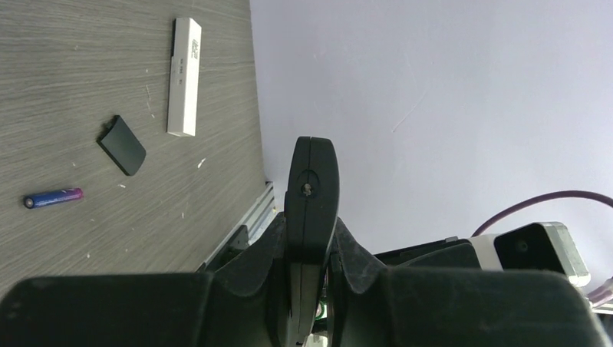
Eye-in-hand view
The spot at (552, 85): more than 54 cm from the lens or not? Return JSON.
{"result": true}
